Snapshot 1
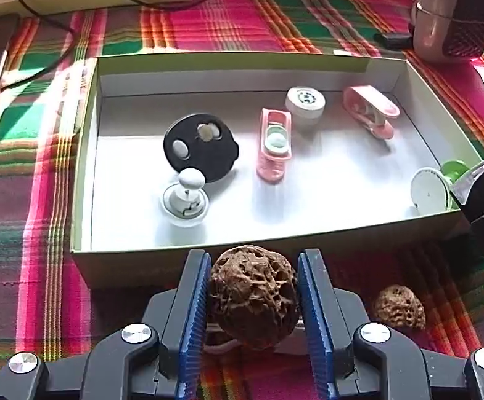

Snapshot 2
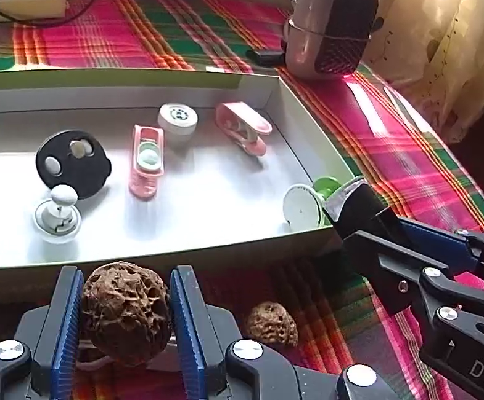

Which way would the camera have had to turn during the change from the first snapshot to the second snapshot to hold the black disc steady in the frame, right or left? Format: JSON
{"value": "left"}

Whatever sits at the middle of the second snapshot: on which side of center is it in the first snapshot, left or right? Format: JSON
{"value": "right"}

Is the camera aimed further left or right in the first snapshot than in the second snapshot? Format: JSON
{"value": "left"}

